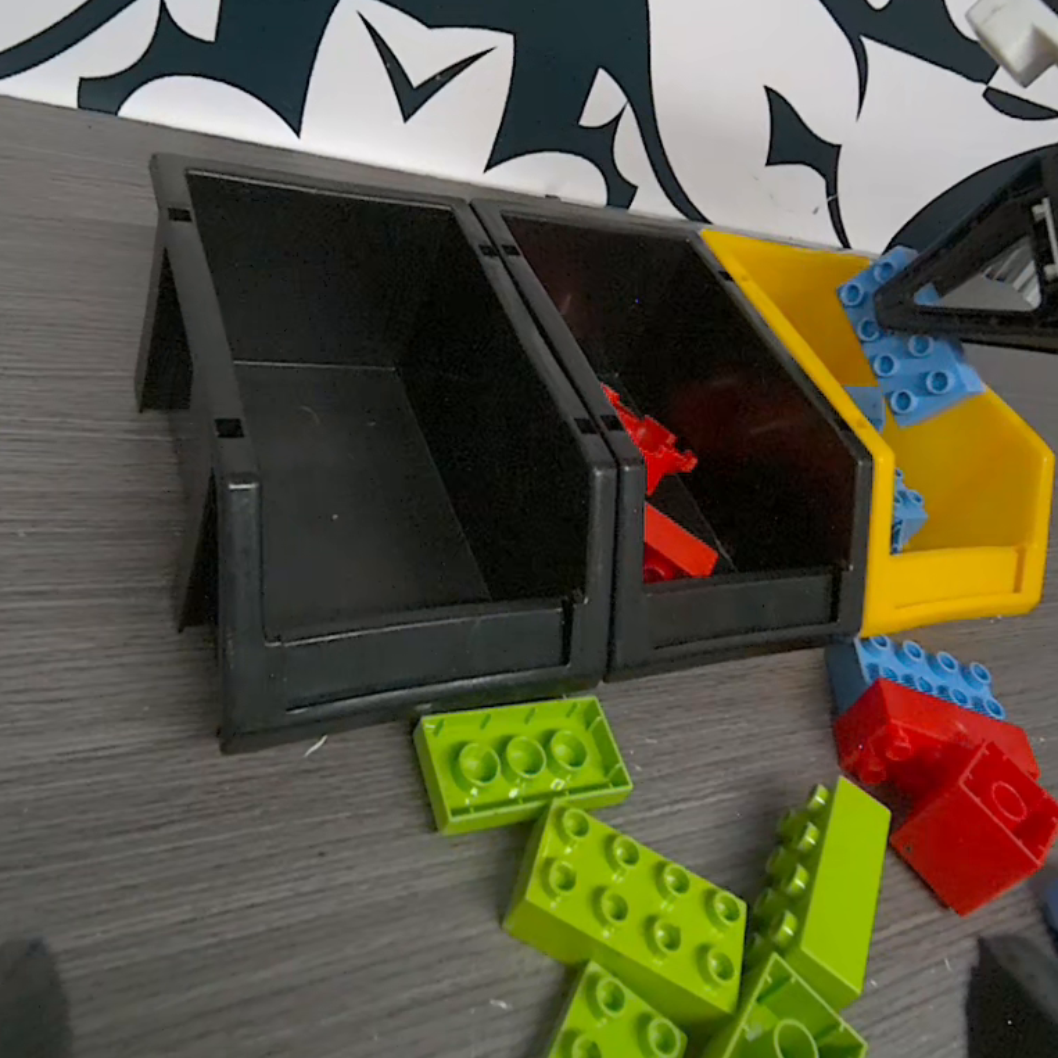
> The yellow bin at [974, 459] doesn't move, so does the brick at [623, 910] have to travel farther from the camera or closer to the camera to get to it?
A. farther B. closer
A
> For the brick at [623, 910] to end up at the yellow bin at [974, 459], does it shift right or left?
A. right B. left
A
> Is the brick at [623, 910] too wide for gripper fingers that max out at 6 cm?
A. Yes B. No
B
